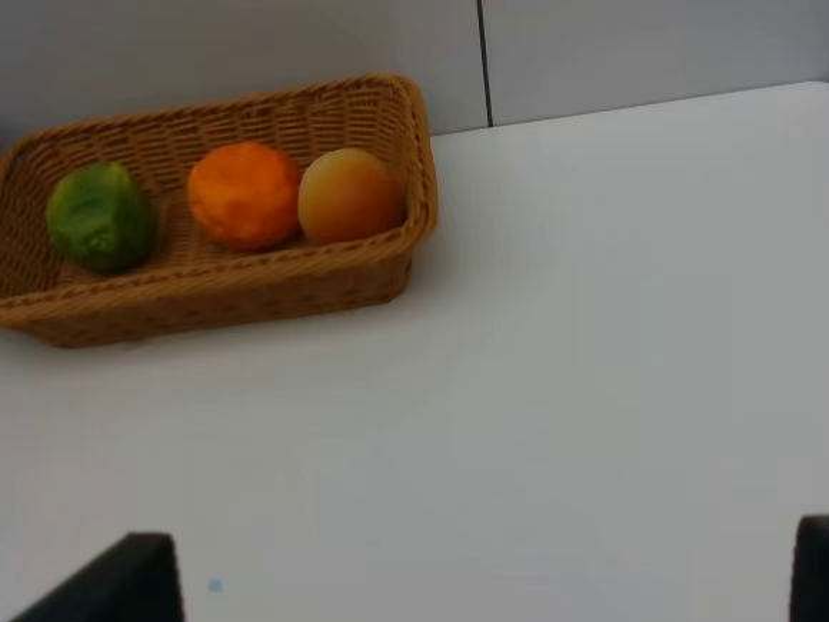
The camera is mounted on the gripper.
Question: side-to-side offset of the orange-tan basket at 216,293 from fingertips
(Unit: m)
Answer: 0.141 to the left

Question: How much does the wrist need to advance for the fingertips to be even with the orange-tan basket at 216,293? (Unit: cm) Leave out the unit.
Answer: 37.3

